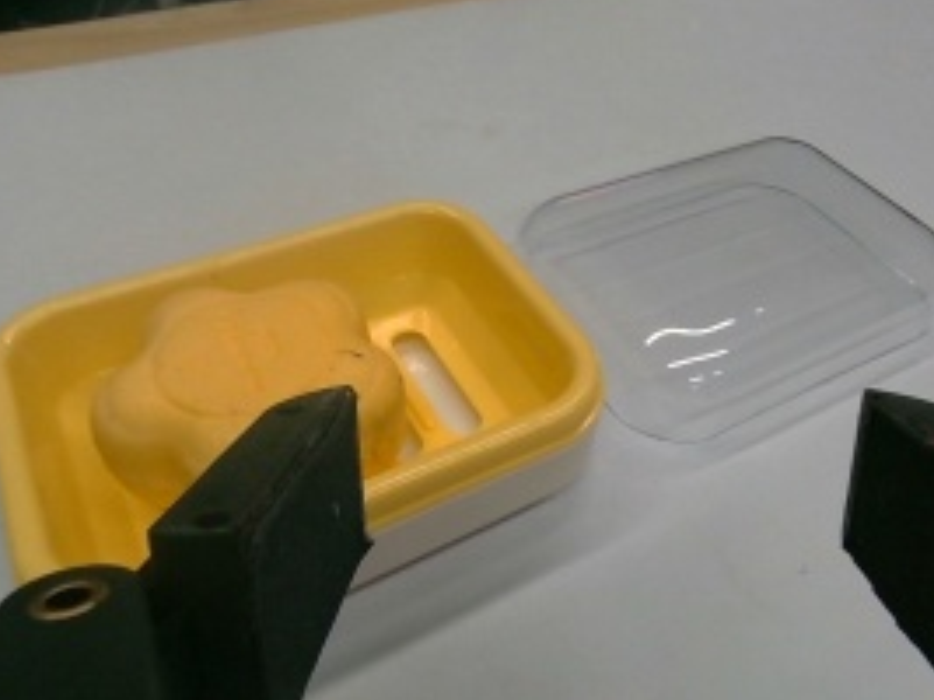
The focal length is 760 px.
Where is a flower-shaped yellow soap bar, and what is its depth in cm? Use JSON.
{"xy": [246, 351], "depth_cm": 16.3}
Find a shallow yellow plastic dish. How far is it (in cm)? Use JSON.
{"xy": [484, 341], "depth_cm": 21.5}
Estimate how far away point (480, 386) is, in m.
0.21
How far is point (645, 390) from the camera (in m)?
0.23
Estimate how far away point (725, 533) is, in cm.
19.6
